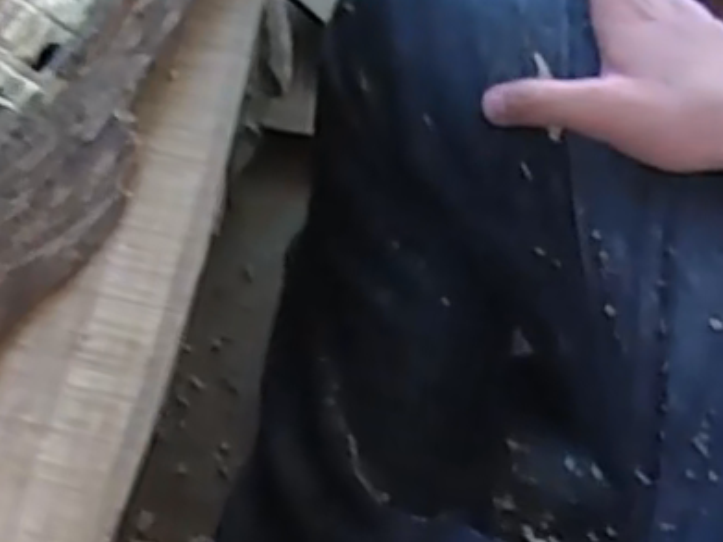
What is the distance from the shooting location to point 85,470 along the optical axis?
42.1 centimetres

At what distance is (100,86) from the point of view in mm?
441

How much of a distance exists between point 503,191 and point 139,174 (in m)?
0.187

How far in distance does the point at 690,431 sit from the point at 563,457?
0.154 meters

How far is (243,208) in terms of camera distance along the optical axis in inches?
30.80

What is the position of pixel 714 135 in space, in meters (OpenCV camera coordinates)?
(0.147, -0.058, 0.504)

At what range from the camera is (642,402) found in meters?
0.535

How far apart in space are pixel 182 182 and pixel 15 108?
73 millimetres

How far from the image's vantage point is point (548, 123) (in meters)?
0.524

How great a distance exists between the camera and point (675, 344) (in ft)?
1.754

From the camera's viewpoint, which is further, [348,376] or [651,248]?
[348,376]

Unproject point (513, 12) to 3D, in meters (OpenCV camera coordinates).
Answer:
(0.070, -0.122, 0.550)

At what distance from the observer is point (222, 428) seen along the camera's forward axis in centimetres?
75.2

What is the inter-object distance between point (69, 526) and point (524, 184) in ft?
0.869

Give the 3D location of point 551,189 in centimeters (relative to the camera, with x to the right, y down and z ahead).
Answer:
(8.7, -3.8, 54.8)

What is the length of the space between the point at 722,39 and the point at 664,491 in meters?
0.199

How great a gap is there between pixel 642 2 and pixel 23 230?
0.294 metres

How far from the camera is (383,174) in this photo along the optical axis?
23.46 inches

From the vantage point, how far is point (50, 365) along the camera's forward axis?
0.432 meters
